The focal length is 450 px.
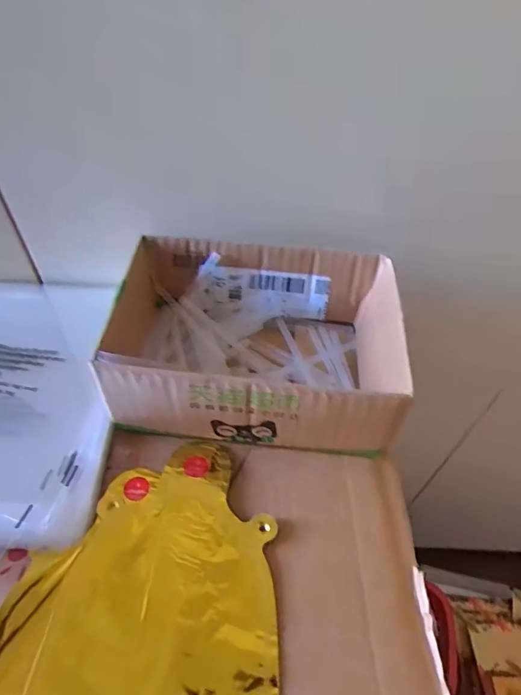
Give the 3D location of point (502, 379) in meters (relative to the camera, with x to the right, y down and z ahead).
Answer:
(0.345, 0.046, 0.649)

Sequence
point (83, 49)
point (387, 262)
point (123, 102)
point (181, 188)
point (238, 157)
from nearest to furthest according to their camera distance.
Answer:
point (387, 262) → point (83, 49) → point (123, 102) → point (181, 188) → point (238, 157)

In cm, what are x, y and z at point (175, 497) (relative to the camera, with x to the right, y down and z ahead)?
(-5.1, 9.1, 27.4)

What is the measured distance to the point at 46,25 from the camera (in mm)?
347

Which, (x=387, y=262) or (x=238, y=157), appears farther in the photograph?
(x=238, y=157)

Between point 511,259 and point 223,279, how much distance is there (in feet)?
1.65

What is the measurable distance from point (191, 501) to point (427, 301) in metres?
0.54

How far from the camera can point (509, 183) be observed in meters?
0.65

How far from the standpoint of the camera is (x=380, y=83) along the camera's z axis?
0.63 meters

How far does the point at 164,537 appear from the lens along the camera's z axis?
0.26 metres

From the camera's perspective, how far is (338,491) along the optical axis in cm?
29.3

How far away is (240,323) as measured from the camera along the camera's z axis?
0.35 metres

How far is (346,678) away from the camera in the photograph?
227 millimetres

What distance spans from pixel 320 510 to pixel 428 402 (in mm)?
463

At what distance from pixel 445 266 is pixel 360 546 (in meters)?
0.53

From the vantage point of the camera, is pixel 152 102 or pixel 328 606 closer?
pixel 328 606

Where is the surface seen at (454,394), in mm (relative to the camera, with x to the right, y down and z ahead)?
(291, 71, 681)

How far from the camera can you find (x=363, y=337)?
1.140 ft

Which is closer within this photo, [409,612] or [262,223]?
[409,612]

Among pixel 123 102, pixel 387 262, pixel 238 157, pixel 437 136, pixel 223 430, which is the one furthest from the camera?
pixel 437 136

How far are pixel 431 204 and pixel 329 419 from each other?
527 mm

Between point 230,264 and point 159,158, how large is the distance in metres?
0.20

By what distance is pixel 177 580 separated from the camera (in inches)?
9.74
